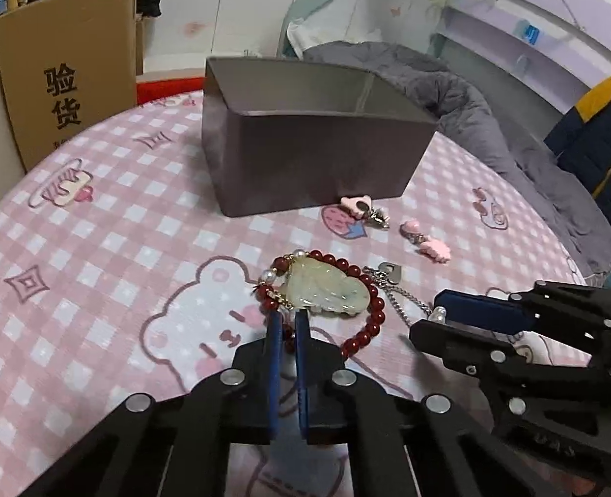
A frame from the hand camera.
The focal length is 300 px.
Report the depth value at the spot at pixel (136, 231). about 15.1 centimeters
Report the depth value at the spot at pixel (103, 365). about 10.3 centimeters
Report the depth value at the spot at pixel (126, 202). about 16.1 centimeters
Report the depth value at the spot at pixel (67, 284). about 11.9 centimeters
